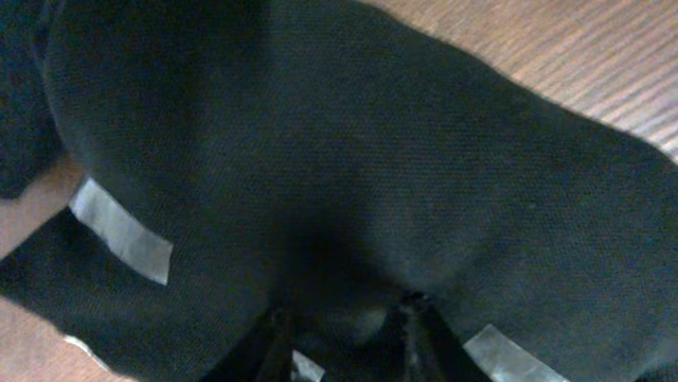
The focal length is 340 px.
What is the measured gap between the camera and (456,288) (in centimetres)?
10.8

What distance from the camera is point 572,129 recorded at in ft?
0.34

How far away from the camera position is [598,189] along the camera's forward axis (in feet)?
0.34

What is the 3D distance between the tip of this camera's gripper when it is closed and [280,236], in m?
0.03

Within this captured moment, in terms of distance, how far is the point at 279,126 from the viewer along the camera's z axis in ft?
0.35

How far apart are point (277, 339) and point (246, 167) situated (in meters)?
0.06

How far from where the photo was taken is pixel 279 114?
0.350 ft

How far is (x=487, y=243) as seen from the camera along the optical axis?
4.12 inches

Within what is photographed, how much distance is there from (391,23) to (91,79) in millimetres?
98

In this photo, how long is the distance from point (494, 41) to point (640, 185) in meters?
0.06

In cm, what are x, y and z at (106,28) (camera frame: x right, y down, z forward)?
(-7.3, -5.2, 10.9)

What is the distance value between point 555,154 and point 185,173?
0.12m

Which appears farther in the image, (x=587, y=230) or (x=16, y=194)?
(x=16, y=194)

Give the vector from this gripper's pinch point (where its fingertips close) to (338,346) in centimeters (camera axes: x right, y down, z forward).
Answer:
(0.1, 1.7, 1.9)

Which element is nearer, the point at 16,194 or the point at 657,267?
the point at 657,267

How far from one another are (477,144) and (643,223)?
0.06m

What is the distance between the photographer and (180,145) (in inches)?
4.32

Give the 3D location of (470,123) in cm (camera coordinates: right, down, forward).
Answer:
(4.1, -2.0, 10.4)

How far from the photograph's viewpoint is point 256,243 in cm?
11.3

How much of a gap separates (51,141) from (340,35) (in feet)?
0.39

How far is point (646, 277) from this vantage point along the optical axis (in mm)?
103

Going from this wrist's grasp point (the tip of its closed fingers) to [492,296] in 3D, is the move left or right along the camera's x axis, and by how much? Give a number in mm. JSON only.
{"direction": "right", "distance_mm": 49}

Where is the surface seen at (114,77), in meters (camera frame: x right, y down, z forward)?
(-0.071, -0.036, 0.110)

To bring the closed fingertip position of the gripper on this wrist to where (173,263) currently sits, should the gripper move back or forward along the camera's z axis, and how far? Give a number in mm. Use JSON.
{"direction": "forward", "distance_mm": 24}
